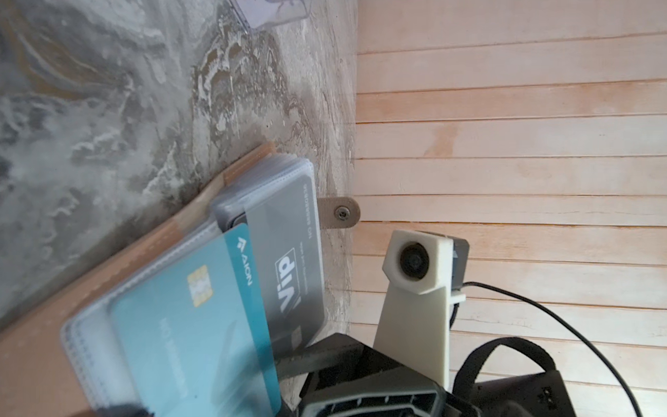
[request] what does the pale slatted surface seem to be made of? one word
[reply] wood
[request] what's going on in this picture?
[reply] a tan card holder full of cards lies open on a grey marbled surface, with a gripper and a small camera in front of a pale slatted surface.
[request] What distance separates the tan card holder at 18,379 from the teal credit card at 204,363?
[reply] 0.052 m.
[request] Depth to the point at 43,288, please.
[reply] 0.073 m.
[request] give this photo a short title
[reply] open card holder with cards
